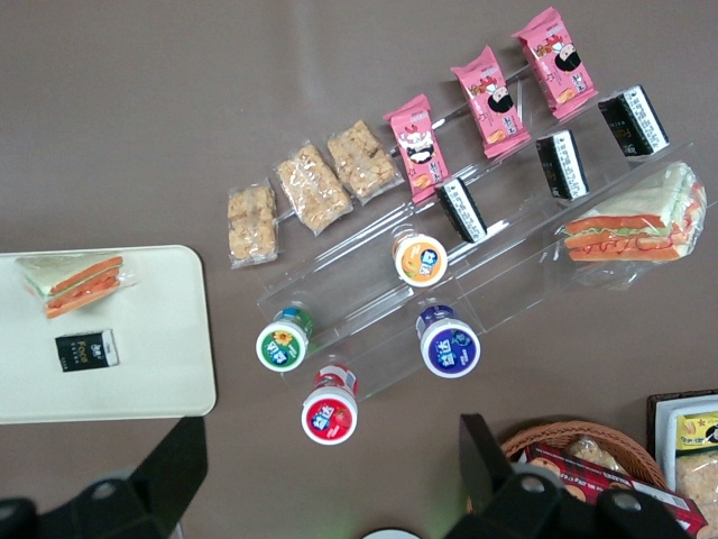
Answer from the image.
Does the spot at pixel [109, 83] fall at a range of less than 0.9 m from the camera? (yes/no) yes
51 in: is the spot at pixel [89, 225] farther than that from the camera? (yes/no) no
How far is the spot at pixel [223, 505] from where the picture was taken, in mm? 694 mm
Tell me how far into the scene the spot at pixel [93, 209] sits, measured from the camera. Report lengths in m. 0.624 m
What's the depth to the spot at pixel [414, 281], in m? 0.462 m
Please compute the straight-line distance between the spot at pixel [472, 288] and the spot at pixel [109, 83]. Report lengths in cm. 58.8 cm
